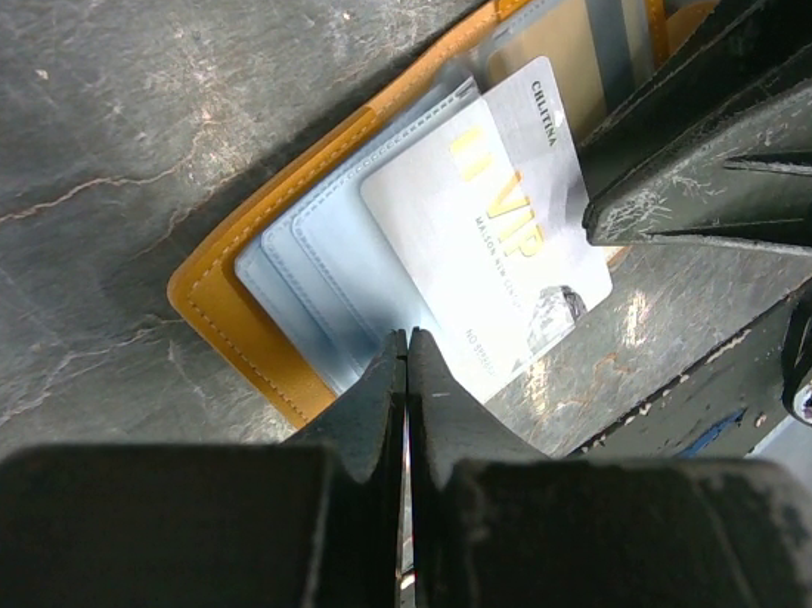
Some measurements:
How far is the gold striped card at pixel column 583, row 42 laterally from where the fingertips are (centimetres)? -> Right 5 centimetres.
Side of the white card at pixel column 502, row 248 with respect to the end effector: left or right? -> Right.
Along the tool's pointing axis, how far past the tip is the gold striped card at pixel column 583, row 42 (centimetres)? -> 7 centimetres.
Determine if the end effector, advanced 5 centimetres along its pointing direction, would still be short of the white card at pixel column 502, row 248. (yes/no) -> No.
